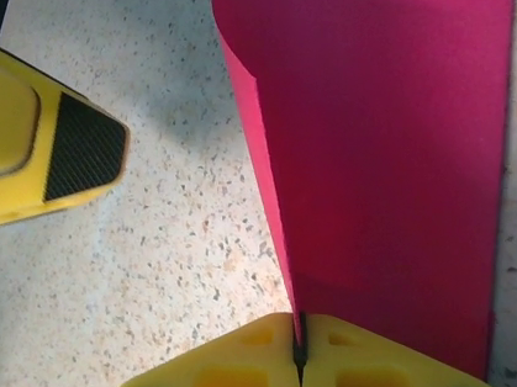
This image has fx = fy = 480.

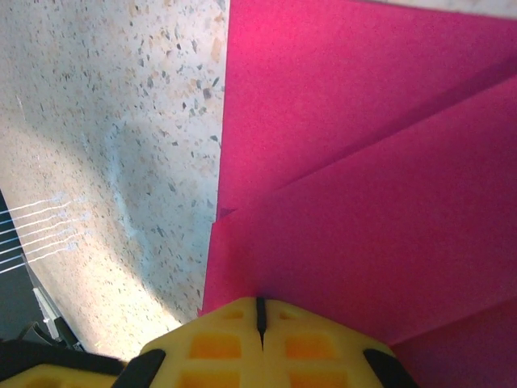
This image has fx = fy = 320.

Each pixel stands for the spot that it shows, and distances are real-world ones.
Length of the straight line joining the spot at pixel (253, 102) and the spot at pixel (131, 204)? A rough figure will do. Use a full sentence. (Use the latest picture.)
As the crow flies, the spot at pixel (253, 102) to the spot at pixel (131, 204) is 9 cm.
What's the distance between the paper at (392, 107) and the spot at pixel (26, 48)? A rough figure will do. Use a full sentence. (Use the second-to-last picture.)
The actual distance between the paper at (392, 107) and the spot at pixel (26, 48) is close to 41 cm.
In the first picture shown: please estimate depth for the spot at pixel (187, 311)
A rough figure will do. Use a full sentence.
From where the picture was taken, the spot at pixel (187, 311) is about 18 cm away.
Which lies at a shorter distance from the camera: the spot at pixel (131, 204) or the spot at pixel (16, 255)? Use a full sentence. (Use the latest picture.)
Between the spot at pixel (131, 204) and the spot at pixel (16, 255), the one closer to the camera is the spot at pixel (131, 204).
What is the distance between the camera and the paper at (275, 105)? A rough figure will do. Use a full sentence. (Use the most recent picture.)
From the lens, the paper at (275, 105) is about 7 cm away.
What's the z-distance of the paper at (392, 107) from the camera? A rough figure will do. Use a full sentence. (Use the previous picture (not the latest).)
The distance from the camera to the paper at (392, 107) comes out to 11 cm.
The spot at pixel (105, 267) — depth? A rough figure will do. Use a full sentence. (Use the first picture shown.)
From the lens, the spot at pixel (105, 267) is about 23 cm away.
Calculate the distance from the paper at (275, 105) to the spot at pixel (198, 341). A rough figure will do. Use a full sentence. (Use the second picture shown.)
As the crow flies, the paper at (275, 105) to the spot at pixel (198, 341) is 5 cm.
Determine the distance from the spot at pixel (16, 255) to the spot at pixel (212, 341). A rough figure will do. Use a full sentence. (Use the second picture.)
The direct distance between the spot at pixel (16, 255) and the spot at pixel (212, 341) works out to 63 cm.
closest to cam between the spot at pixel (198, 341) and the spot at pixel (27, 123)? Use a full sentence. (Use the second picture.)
Depth-wise, of the spot at pixel (198, 341) and the spot at pixel (27, 123), the nearer is the spot at pixel (198, 341).
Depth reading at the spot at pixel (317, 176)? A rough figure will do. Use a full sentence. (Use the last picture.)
Relative to the camera, the spot at pixel (317, 176) sits at a depth of 7 cm.
